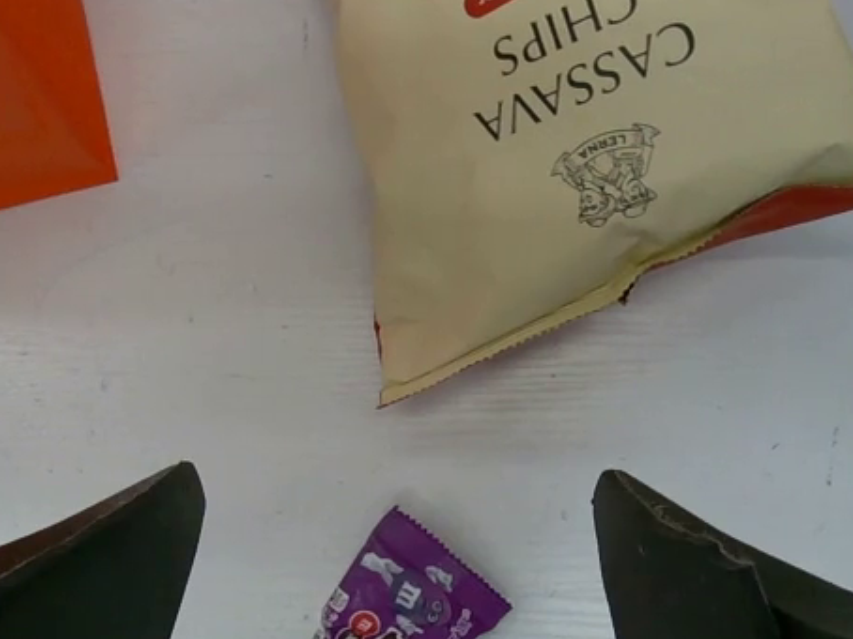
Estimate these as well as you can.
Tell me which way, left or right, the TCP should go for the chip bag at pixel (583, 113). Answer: My answer: right.
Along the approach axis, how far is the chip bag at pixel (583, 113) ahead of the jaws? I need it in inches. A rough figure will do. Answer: Still 5 inches.
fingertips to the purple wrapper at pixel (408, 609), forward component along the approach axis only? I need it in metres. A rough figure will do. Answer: 0.04 metres forward.
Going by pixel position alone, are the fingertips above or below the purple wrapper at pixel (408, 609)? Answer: In the photo, the fingertips are above the purple wrapper at pixel (408, 609).
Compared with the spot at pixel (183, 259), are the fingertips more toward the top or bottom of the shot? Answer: The fingertips are closer to the bottom edge than the spot at pixel (183, 259).
